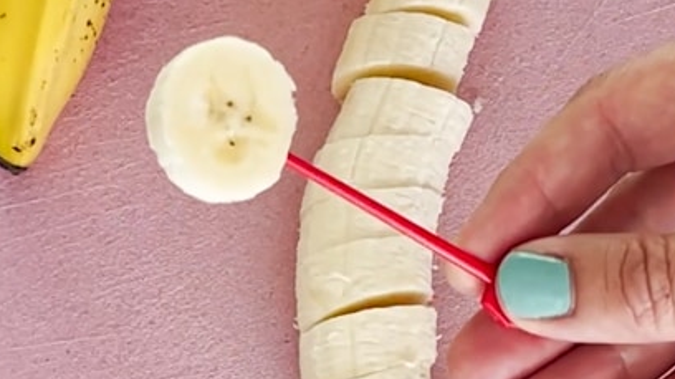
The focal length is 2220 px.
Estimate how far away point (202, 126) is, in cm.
44.0
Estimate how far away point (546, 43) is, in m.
0.560
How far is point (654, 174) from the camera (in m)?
0.513
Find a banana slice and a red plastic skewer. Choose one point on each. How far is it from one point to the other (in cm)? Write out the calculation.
Banana slice: at (222, 119), depth ≈ 44.1 cm
Red plastic skewer: at (411, 232), depth ≈ 44.3 cm
Offset across the image ≈ 4.4 cm
Depth offset = 44.3 - 44.1 = 0.2 cm
Straight-line distance = sqrt(offset across the image^2 + depth offset^2) = sqrt(4.4^2 + 0.2^2) = 4.4 cm
